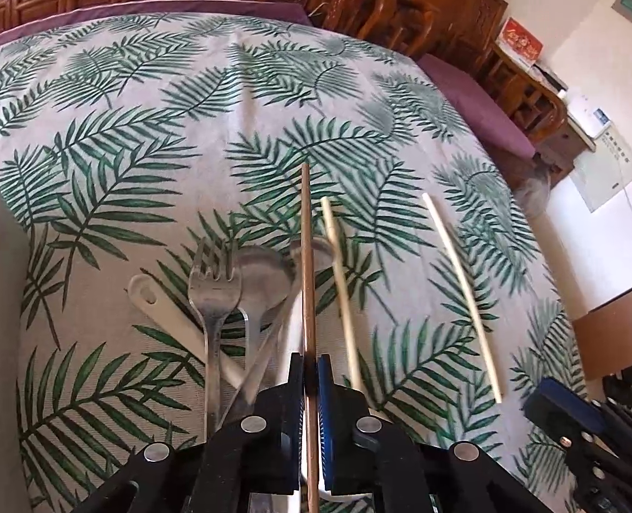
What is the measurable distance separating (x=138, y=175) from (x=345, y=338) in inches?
6.96

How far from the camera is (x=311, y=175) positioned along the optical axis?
0.240m

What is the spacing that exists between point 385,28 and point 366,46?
138 millimetres

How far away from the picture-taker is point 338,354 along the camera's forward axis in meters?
0.174

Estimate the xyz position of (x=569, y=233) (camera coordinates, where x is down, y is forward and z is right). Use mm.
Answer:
(-162, 1263, 1347)

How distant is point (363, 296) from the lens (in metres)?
0.200

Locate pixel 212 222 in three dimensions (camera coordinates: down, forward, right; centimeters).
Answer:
(-2.3, 19.0, -6.5)

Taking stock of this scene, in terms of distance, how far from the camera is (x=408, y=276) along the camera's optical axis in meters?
0.222

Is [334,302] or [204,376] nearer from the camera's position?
[204,376]

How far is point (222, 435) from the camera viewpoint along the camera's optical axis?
0.069 m

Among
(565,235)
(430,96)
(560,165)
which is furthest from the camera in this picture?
(565,235)

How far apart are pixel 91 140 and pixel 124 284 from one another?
13.8cm

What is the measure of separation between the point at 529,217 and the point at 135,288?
180.1cm

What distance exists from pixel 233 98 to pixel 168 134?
0.081m

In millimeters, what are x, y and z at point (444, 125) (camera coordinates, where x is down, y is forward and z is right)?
(-192, 397, 183)

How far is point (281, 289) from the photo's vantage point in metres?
0.169

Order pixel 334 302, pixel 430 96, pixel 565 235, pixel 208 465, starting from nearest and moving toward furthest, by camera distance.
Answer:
pixel 208 465 → pixel 334 302 → pixel 430 96 → pixel 565 235

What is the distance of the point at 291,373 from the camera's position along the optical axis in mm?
104

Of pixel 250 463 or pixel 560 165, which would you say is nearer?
pixel 250 463

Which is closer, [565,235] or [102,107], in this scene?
[102,107]

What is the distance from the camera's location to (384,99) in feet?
1.195

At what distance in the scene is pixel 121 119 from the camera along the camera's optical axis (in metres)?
0.211

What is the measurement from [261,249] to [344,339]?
2.90 inches
